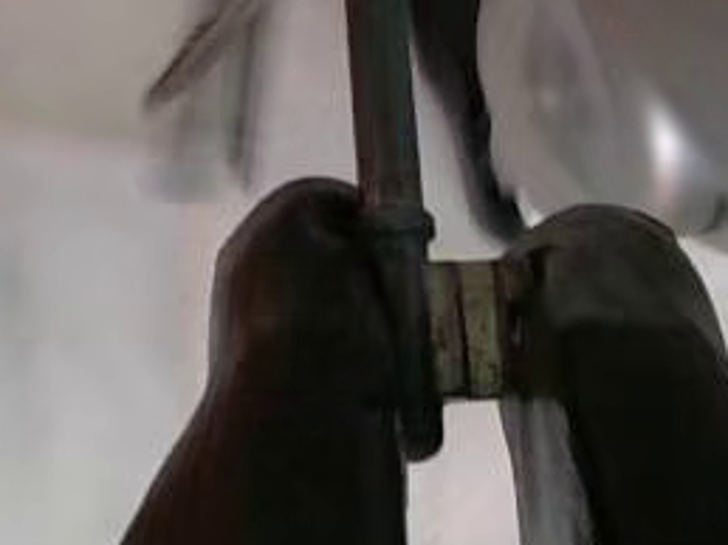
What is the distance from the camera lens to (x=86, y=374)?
0.674 m

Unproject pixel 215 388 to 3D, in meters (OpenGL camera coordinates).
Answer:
(-0.010, -0.008, -0.076)

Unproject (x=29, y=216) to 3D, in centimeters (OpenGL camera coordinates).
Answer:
(-19.0, 3.2, -64.4)

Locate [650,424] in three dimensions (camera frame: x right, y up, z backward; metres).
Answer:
(0.017, -0.009, -0.070)

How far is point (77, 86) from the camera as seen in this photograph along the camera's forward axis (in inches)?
24.32

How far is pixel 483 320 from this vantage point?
0.306ft

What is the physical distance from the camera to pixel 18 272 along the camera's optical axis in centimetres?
65.6

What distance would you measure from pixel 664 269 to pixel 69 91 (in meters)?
0.572

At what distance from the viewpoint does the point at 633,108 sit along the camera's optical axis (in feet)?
0.635

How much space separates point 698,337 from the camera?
0.261ft

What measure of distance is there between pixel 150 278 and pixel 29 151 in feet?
0.322

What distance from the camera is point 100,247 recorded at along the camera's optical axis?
64.8 centimetres

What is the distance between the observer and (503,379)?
9.3 cm

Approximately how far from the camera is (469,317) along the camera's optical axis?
0.093m
